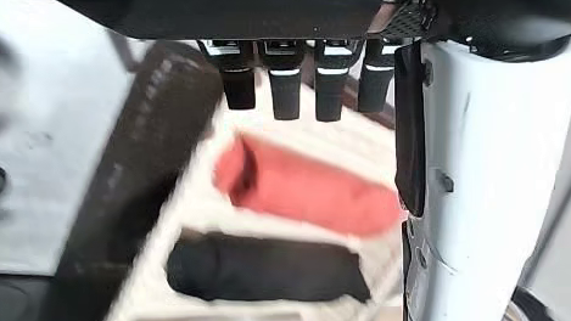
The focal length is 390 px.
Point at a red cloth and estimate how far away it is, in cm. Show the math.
Position in the image: (266, 178)
Edge pixels: (298, 219), (319, 162)
Size in pixels = sqrt((319 - 298)^2 + (219 - 162)^2) = 61 px
Physical size: about 5.8 cm
Distance from the camera = focal length * physical size / size in pixels = 390 * 5.8 / 61 = 37.1 cm
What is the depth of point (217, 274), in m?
0.354
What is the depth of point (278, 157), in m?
0.351
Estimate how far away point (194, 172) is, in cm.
32.9
